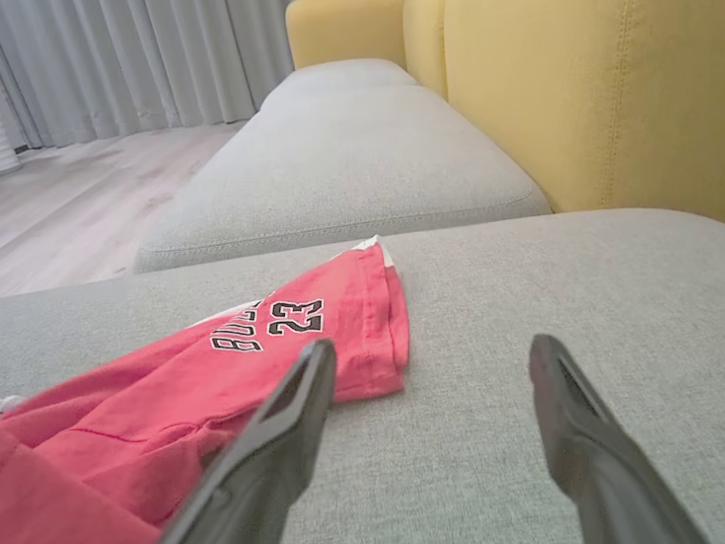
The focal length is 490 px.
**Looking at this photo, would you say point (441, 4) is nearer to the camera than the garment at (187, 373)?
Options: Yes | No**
No

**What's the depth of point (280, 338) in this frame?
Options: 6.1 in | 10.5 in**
10.5 in

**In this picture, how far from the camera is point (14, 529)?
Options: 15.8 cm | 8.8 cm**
15.8 cm

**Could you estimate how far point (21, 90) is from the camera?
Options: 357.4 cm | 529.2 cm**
357.4 cm

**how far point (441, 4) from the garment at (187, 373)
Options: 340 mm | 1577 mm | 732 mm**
1577 mm

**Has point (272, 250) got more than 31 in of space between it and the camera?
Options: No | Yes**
No

